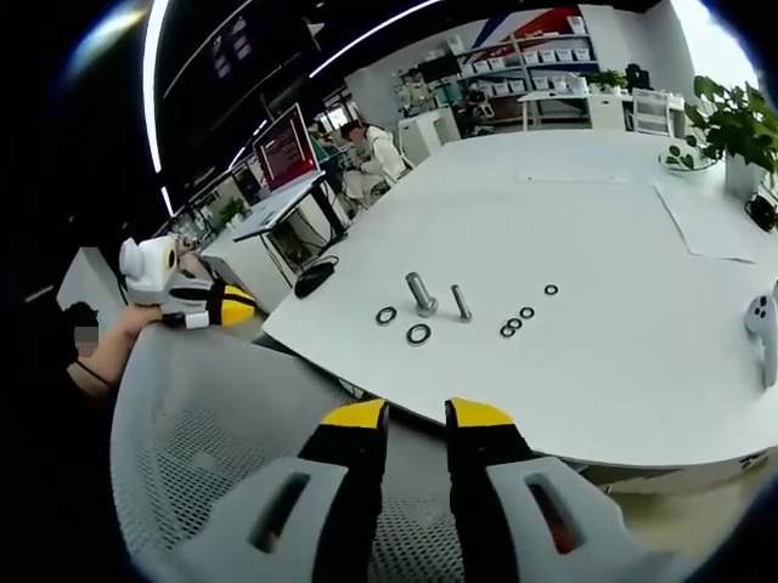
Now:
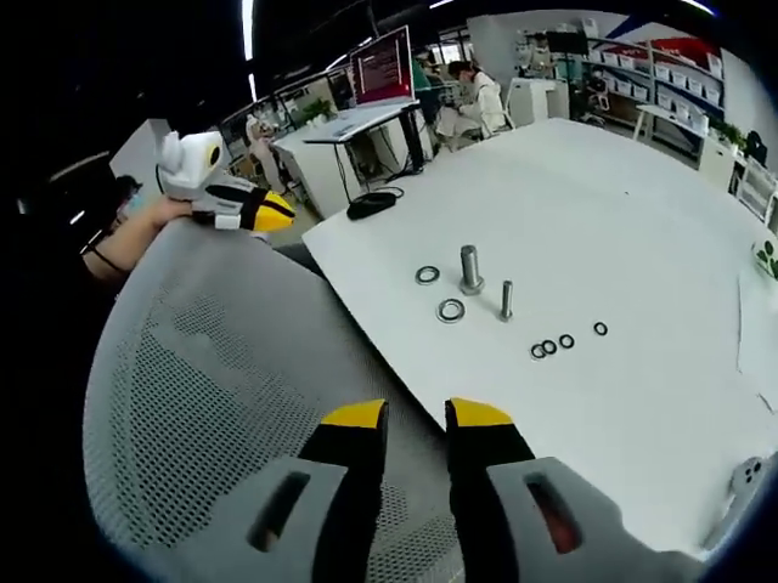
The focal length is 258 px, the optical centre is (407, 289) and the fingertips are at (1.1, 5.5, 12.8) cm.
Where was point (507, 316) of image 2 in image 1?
[468, 317]
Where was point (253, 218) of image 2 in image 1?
[219, 312]
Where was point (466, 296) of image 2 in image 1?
[426, 318]
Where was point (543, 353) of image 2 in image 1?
[512, 330]
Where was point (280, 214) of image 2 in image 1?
[242, 304]
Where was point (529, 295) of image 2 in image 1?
[478, 293]
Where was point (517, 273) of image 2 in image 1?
[461, 281]
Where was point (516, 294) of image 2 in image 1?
[465, 294]
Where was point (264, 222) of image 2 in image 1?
[230, 315]
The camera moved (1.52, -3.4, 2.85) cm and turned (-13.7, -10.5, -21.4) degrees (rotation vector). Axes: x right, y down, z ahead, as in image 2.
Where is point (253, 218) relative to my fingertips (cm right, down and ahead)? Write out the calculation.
Same point in image 1: (219, 312)
Lens distortion: too large to triangulate
Depth by eye ≈ 25.5 cm
Right of the camera ≈ -18.1 cm
Down from the camera ≈ -8.4 cm
Offset = (right, down, depth) - fingertips = (-18.1, -8.4, 25.5) - (1.1, 5.5, 12.8) = (-19.2, -13.9, 12.7) cm
Between the fingers? no
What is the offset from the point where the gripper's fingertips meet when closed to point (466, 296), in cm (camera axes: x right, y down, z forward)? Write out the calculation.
Same point in image 1: (426, 318)
Lens distortion: small
Without the rotation = (426, 318) rotated by (13.7, 10.5, 21.4) degrees = (473, 271)
Parallax in y = 271 - 296 = -25 px
Pixels from centre = 271 - 289 = -18 px
Depth = (focal length · move down - pixels from centre · move ahead) / parallax = (258 · (-3.4) - (-18) · 2.85) / (-25) = (-877.2 - (-51.3)) / (-25) = -825.9 / (-25) = 33.0 cm
Right of the camera ≈ 7.7 cm
Down from the camera ≈ 1.0 cm
Offset = (right, down, depth) - fingertips = (7.7, 1.0, 33.0) - (1.1, 5.5, 12.8) = (6.6, -4.5, 20.2) cm
Between the fingers? no
